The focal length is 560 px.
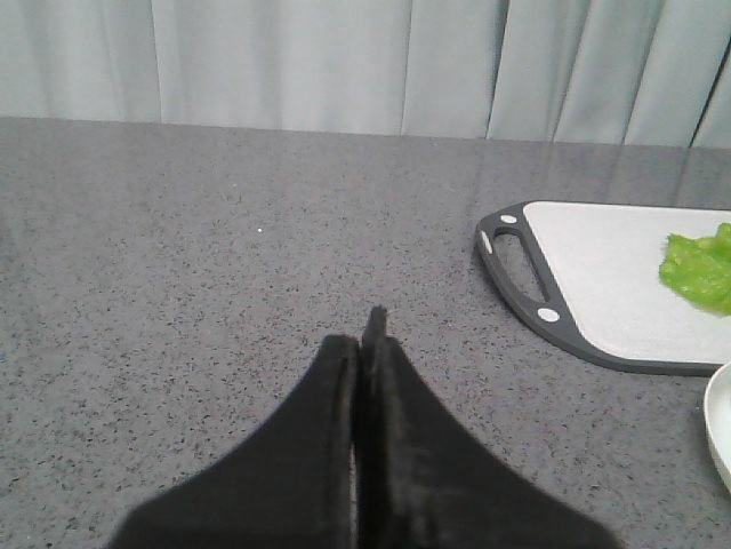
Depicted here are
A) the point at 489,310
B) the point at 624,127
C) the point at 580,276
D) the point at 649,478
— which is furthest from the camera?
the point at 624,127

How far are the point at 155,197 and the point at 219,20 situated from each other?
0.25m

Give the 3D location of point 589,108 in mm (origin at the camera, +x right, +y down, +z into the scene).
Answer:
(294, -186, 742)

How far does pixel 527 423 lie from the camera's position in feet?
1.09

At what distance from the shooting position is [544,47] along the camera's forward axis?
27.50 inches

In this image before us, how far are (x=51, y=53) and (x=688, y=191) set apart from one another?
2.524ft

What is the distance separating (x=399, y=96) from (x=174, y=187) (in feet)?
1.02

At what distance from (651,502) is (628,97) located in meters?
0.59

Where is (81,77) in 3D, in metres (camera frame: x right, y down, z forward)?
(-0.356, -0.214, 0.705)

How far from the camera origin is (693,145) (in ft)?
2.52

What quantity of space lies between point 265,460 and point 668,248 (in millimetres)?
506

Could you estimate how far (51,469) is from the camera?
0.29 metres

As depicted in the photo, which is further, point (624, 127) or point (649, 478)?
point (624, 127)

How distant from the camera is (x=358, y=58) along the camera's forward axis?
700mm

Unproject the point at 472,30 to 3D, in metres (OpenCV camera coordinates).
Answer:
(0.129, -0.266, 0.686)

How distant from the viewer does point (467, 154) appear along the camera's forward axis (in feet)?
2.31

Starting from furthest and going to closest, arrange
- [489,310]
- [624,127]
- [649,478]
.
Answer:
1. [624,127]
2. [489,310]
3. [649,478]

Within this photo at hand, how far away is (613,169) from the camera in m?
0.68

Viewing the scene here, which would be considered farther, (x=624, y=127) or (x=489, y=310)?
(x=624, y=127)

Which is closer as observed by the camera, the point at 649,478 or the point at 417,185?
the point at 649,478

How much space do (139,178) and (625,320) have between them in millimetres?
482

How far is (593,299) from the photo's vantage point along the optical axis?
43.5cm

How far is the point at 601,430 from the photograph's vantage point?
33.1 cm
